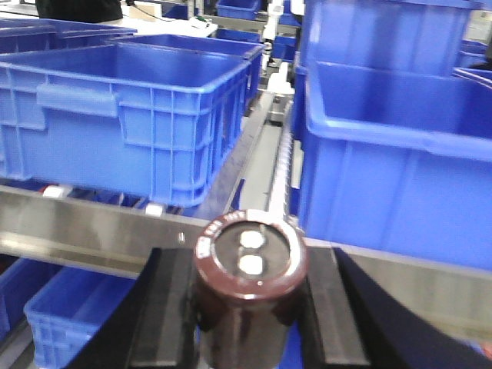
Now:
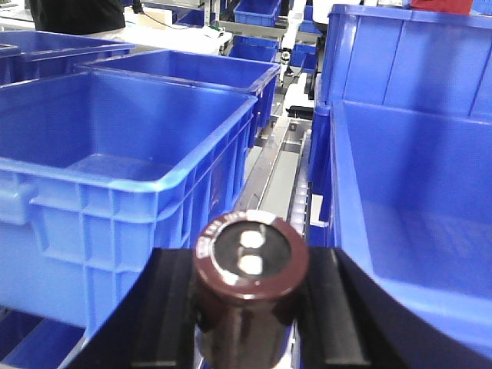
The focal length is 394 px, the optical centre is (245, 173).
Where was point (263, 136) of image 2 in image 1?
[251, 108]
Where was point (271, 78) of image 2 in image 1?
[259, 53]
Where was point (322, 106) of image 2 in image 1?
[300, 67]
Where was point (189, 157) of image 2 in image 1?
[213, 82]
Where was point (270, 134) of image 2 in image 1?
[258, 103]
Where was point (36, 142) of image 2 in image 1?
hidden
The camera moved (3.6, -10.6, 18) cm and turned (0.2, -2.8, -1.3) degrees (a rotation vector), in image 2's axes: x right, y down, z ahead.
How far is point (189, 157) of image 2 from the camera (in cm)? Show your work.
Match in image 1: (213, 82)
Lens distortion: small
With the camera's turn undone = (213, 82) rotated by (-0.2, 2.8, 1.3) degrees = (234, 83)
Disparity in y = 83 - 157 = -74 px
Pixels from centre = 83 - 173 = -90 px
Depth = (focal length · move down - pixels from centre · move ahead) / disparity = (394 · (-10.6) - (-90) · 18) / (-74) = (-4176.4 - (-1620)) / (-74) = -2556.4 / (-74) = 34.5 cm
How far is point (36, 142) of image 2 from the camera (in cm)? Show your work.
Match in image 1: hidden, so can't triangulate
Estimated depth ≈ 59.0 cm
